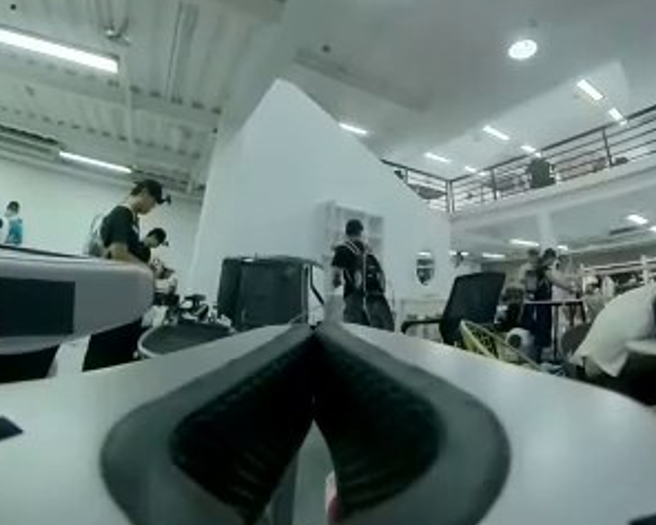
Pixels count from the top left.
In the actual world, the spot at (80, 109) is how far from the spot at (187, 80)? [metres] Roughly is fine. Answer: 1.9 m
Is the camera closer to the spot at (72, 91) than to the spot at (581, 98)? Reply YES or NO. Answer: YES
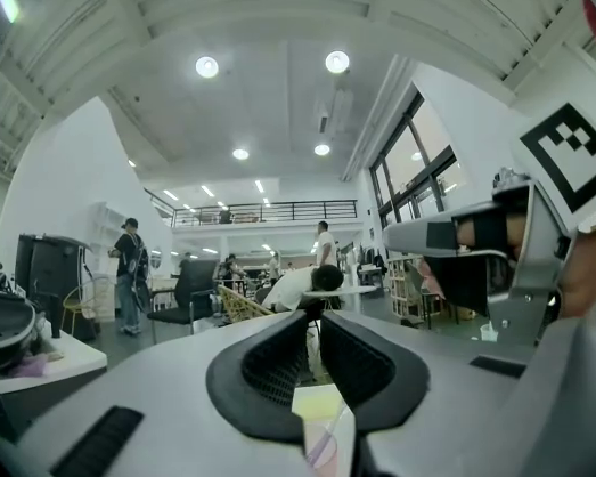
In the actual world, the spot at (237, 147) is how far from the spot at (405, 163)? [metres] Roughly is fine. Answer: 5.4 m
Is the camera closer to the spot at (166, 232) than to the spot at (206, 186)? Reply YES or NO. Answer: YES
